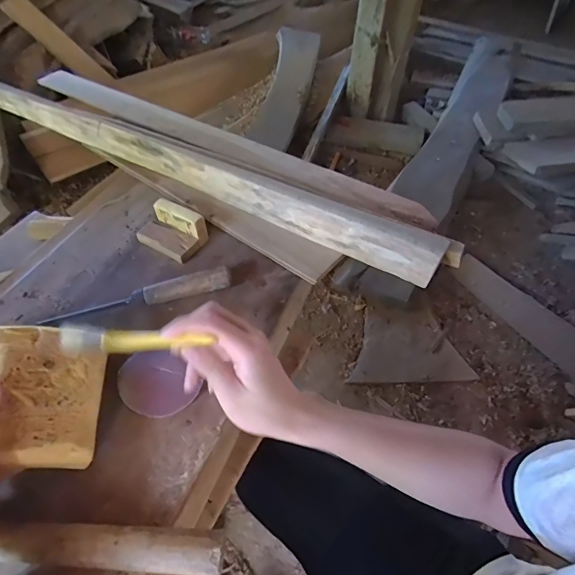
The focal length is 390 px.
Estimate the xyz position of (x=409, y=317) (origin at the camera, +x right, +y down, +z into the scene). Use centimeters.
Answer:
(41.2, 10.2, 132.1)

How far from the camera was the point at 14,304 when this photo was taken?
497 mm

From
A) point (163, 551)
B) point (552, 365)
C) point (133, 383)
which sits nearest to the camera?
point (163, 551)

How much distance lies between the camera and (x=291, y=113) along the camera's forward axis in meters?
1.961

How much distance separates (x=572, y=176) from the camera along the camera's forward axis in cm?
144.9

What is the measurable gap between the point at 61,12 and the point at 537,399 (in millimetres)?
2803

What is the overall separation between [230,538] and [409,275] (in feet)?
2.869

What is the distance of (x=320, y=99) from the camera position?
206.0 cm

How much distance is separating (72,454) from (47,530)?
0.203 ft

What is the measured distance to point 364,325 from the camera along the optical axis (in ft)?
4.350

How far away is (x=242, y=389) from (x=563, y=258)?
1428 millimetres

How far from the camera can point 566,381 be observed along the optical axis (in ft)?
3.778

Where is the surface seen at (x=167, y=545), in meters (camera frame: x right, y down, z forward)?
(-0.102, 0.218, 0.330)

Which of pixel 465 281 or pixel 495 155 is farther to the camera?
pixel 495 155

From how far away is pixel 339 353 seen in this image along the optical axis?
1273mm

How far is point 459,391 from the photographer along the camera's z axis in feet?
3.831

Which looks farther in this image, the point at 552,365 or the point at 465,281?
the point at 465,281

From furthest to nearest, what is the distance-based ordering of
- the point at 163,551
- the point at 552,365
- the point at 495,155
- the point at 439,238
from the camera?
the point at 495,155
the point at 552,365
the point at 439,238
the point at 163,551

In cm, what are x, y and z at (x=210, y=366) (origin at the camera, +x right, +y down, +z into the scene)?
(-6.6, 6.7, 33.5)

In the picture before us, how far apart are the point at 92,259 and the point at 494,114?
1.743 meters

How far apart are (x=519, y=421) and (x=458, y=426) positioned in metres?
0.171

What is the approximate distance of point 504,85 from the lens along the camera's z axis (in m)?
1.957

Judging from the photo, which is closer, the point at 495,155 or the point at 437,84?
the point at 495,155
